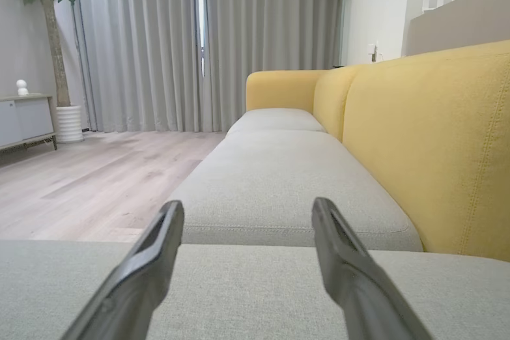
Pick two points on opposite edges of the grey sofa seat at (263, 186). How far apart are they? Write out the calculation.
Real span ≈ 50.9 cm
Edges: (180, 184), (386, 191)
Span in the image = √((386 - 180)² + (191 - 184)²) = 206 px
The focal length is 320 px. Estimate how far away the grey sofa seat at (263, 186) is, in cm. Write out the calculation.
Depth = focal length · real span / span in the image = 320 · 50.9 / 206 = 79.1 cm
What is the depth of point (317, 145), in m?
1.203
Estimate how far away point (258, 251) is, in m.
0.464
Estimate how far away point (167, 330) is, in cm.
30.0
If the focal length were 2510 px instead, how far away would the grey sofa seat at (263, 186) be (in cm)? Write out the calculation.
Depth = focal length · real span / span in the image = 2510 · 50.9 / 206 = 620.2 cm
